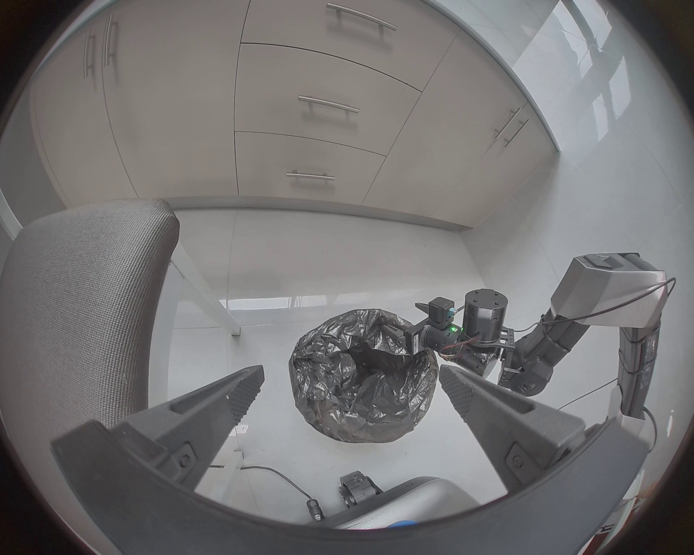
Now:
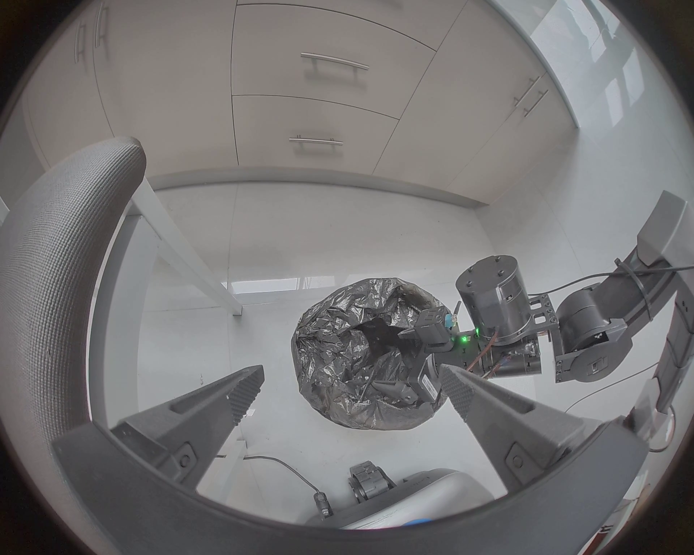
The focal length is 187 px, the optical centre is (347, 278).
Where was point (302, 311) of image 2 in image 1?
[298, 336]
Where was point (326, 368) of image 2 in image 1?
[320, 384]
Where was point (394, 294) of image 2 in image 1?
[376, 323]
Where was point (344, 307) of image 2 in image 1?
[335, 334]
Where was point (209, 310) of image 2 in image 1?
[209, 330]
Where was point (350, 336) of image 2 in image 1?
[339, 358]
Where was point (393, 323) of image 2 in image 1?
[376, 347]
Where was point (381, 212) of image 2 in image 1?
[370, 239]
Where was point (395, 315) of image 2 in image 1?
[378, 340]
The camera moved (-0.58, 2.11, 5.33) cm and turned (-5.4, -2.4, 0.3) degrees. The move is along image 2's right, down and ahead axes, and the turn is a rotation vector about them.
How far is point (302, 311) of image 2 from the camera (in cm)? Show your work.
Same point in image 1: (298, 336)
Lens distortion: small
Corrected for the turn = (298, 336) rotated by (5.4, 2.4, -0.3) degrees = (308, 317)
Parallax in x = 308 - 302 = 6 px, too small to triangulate
Depth ≈ 49.2 cm
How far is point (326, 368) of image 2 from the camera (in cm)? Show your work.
Same point in image 1: (320, 384)
Lens distortion: too large to triangulate
Depth ≈ 22.5 cm
